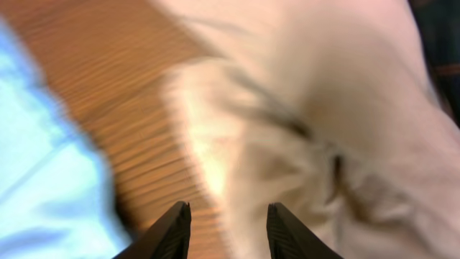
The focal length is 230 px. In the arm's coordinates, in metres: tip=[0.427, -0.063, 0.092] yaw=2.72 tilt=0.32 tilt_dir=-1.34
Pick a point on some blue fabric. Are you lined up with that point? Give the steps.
Blue fabric: pixel (60, 224)
Where the gripper would land: (250, 153)
Gap right in the picture ≈ -0.203 m
Gap up in the picture ≈ -0.095 m
Picture right, in the arm's axes = (cos(yaw), sin(yaw)) = (cos(2.72), sin(2.72)) = (-0.912, 0.409)
Picture up, in the arm's axes = (-sin(yaw), cos(yaw)) = (-0.409, -0.912)
Move = gap right × picture right + gap up × picture up = -0.203 × (-0.912, 0.409) + (-0.095) × (-0.409, -0.912) = (0.224, 0.004) m
Target = tip + move = (0.427, -0.063) + (0.224, 0.004) = (0.651, -0.059) m
Length of the move = √(0.224² + 0.004²) = 0.224 m
Lined up (within 0.02 m)? 0.224 ≥ 0.02, so no
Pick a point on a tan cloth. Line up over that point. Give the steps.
Tan cloth: pixel (243, 89)
Where the gripper would land: (250, 153)
Gap right in the picture ≈ -0.008 m
Gap up in the picture ≈ 0.049 m
Picture right, in the arm's axes = (cos(yaw), sin(yaw)) = (cos(2.72), sin(2.72)) = (-0.912, 0.409)
Picture up, in the arm's axes = (-sin(yaw), cos(yaw)) = (-0.409, -0.912)
Move = gap right × picture right + gap up × picture up = -0.008 × (-0.912, 0.409) + 0.049 × (-0.409, -0.912) = (-0.013, -0.048) m
Target = tip + move = (0.427, -0.063) + (-0.013, -0.048) = (0.414, -0.111) m
Length of the move = √((-0.013)² + (-0.048)²) = 0.050 m
Lined up before the move (within 0.02 m)? 0.050 ≥ 0.02, so no
